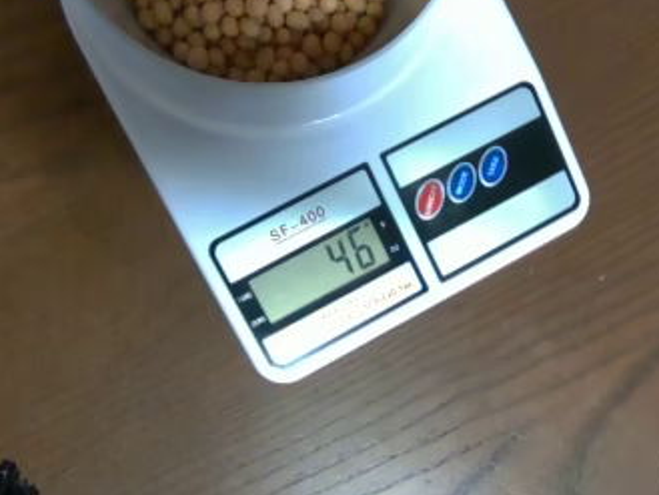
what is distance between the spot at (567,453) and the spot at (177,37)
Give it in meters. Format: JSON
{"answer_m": 0.225}
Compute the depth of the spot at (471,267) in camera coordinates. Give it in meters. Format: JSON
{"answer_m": 0.256}
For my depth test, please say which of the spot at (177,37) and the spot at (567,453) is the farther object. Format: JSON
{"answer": "spot at (567,453)"}
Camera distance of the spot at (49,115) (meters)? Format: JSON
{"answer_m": 0.259}
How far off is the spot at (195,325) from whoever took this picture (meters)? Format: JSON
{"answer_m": 0.260}
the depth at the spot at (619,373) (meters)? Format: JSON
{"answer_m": 0.275}
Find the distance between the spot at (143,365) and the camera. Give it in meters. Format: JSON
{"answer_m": 0.257}
